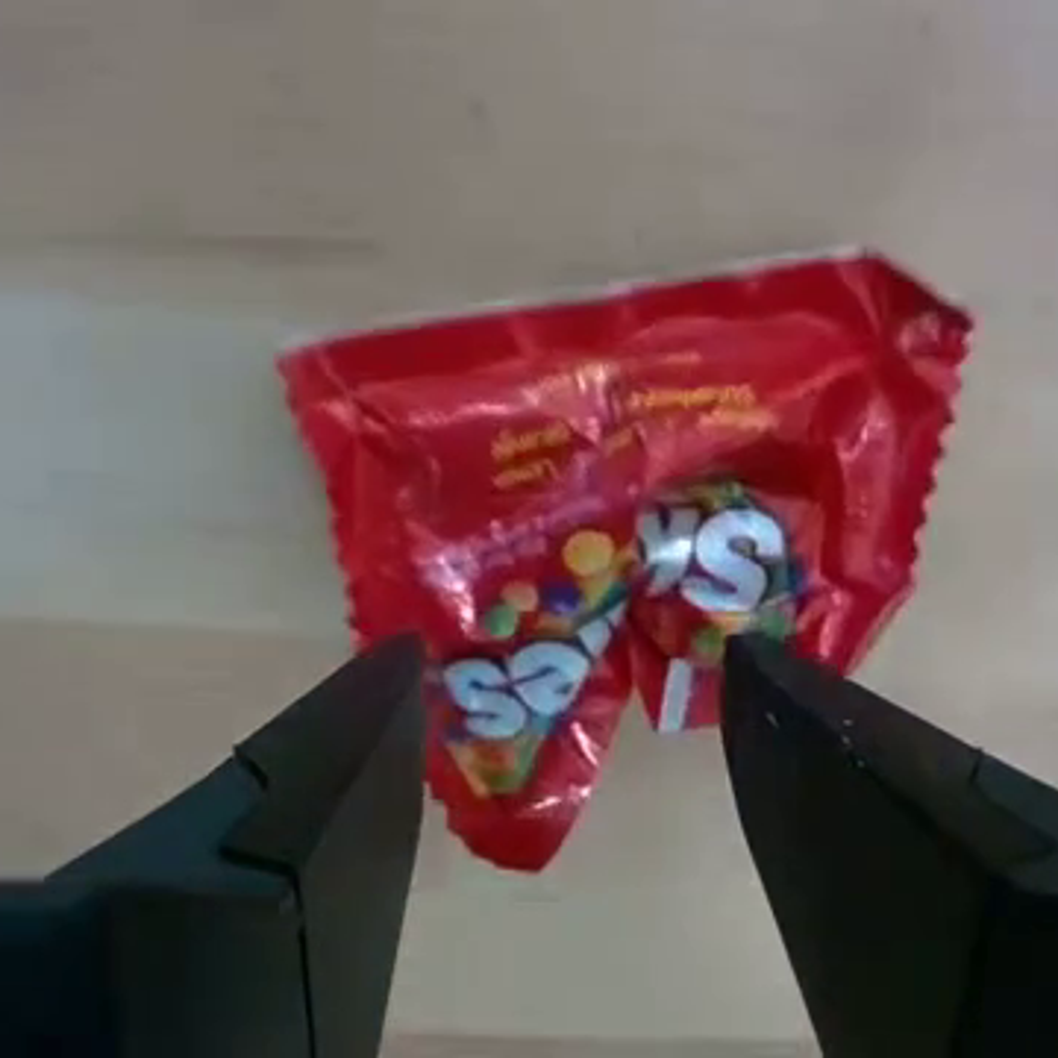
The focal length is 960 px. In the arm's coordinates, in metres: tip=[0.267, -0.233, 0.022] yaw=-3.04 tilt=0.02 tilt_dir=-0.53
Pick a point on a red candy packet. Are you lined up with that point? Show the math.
Red candy packet: pixel (639, 592)
Where the gripper would land: (597, 648)
Gap right in the picture ~ 0.006 m
Gap up in the picture ~ 0.006 m
Picture right, in the arm's axes = (cos(yaw), sin(yaw)) = (cos(-3.04), sin(-3.04)) = (-0.995, -0.101)
Picture up, in the arm's axes = (-sin(yaw), cos(yaw)) = (0.101, -0.995)
Move = gap right * picture right + gap up * picture up = 0.006 * (-0.995, -0.101) + 0.006 * (0.101, -0.995) = (-0.005, -0.007) m
Target = tip + move = (0.267, -0.233) + (-0.005, -0.007) = (0.262, -0.240) m
Distance to move = sqrt((-0.005)**2 + (-0.007)**2) = 0.009 m
Lined up (within 0.02 m)? 0.009 < 0.02, so yes
